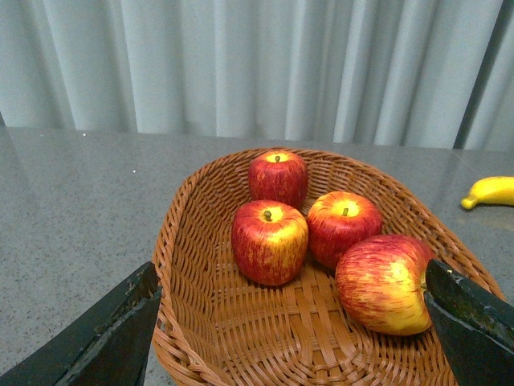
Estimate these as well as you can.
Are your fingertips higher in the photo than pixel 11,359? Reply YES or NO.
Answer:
YES
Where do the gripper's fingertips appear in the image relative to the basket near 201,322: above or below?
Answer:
above
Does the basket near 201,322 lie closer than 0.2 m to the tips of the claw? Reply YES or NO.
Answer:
YES
